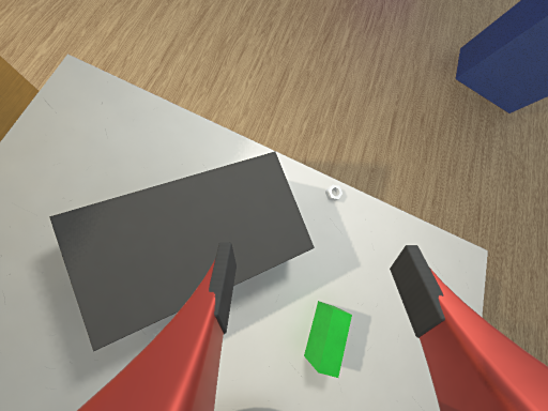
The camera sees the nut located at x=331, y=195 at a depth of 0.415 m.
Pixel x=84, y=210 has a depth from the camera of 0.234 m.
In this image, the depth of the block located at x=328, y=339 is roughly 0.329 m.
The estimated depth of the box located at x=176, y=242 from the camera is 0.253 m.
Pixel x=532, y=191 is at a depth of 1.639 m.
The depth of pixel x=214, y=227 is 0.266 m.
